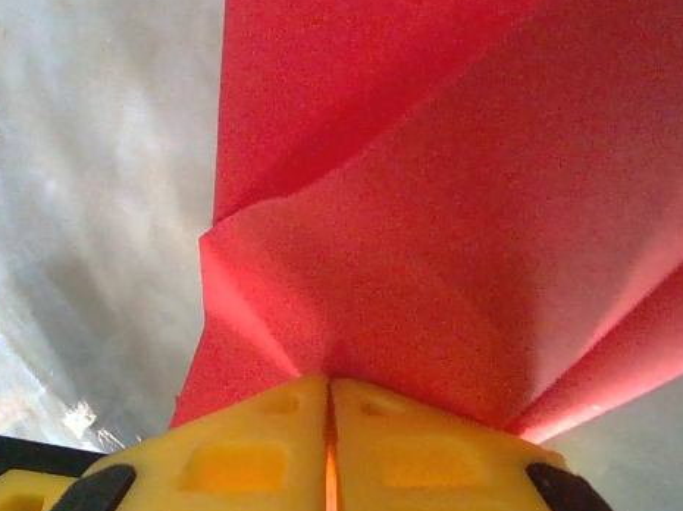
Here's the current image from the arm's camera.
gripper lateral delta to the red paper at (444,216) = right 1 centimeter
